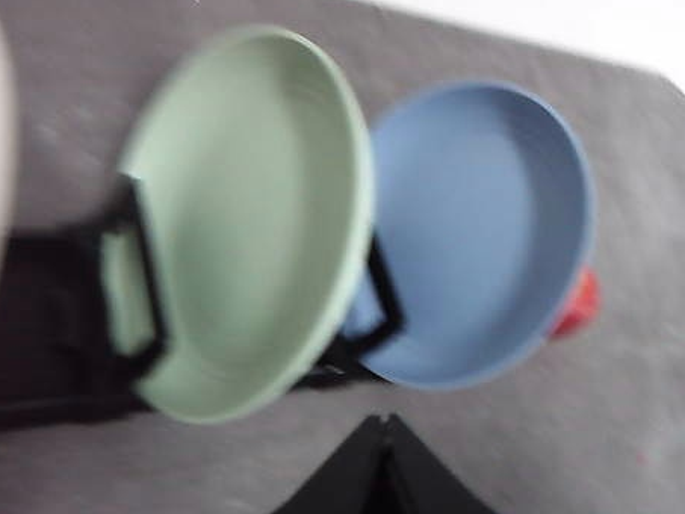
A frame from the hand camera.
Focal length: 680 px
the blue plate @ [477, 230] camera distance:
448 mm
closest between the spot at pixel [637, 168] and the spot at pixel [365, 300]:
the spot at pixel [365, 300]
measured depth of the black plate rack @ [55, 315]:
391 mm
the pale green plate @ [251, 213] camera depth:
366 mm
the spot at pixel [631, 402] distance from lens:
584 mm
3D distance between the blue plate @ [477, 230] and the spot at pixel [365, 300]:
90 mm
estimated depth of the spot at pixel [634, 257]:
713 mm
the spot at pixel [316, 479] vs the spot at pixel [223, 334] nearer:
the spot at pixel [316, 479]
